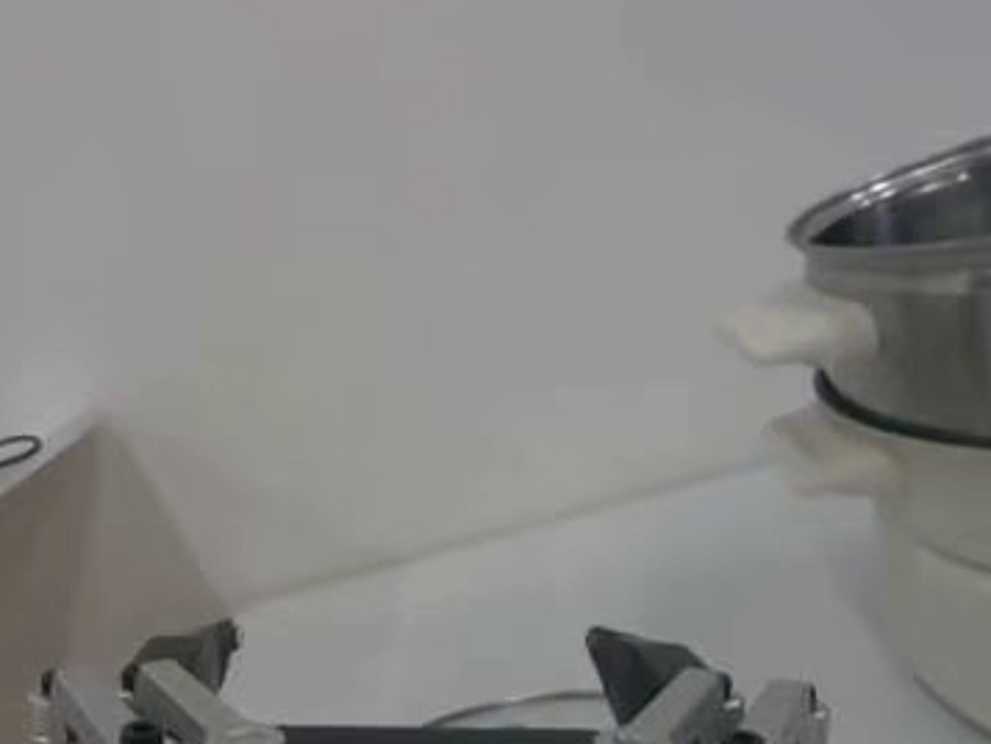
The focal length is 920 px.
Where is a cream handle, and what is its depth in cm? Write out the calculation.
Pixel: (806, 326)
Endpoints: (720, 324), (875, 324)
Span in pixels = 875 - 720 = 155 px
Real span ≈ 6.6 cm
Depth = focal length · real span / span in pixels = 920 · 6.6 / 155 = 39.2 cm
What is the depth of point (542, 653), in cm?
57.9
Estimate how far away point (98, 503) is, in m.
0.803
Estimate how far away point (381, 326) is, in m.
0.742
